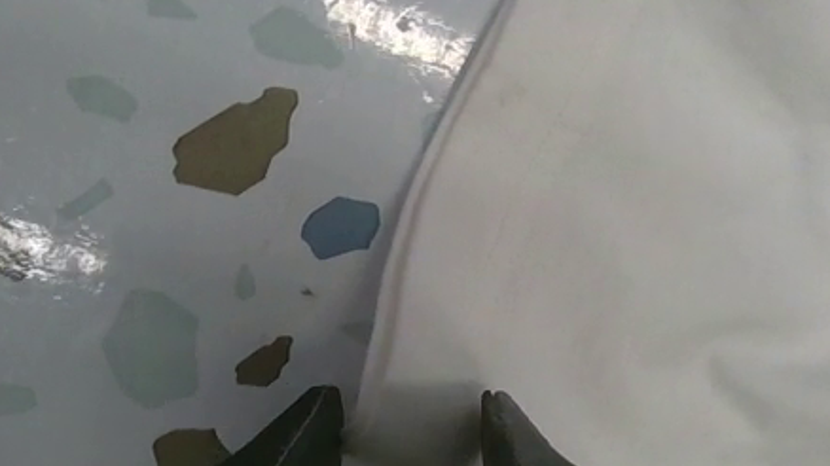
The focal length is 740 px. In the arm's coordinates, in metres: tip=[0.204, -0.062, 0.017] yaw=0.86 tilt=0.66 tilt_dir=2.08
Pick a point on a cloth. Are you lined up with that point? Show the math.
Cloth: pixel (722, 211)
Where the gripper would land if lowered vertically: (399, 386)
Offset right in the image ~ 0.076 m
Offset up in the image ~ 0.035 m
Image right, in the arm's axes = (cos(yaw), sin(yaw)) = (cos(0.86), sin(0.86)) = (0.652, 0.758)
Image up, in the arm's axes = (-sin(yaw), cos(yaw)) = (-0.758, 0.652)
Move = offset right * image right + offset up * image up = 0.076 * (0.652, 0.758) + 0.035 * (-0.758, 0.652) = (0.023, 0.080) m
Target = tip + move = (0.204, -0.062) + (0.023, 0.080) = (0.227, 0.018) m
Length of the move = sqrt(0.023**2 + 0.080**2) = 0.083 m
Lined up (within 0.02 m)? 0.083 >= 0.02, so no
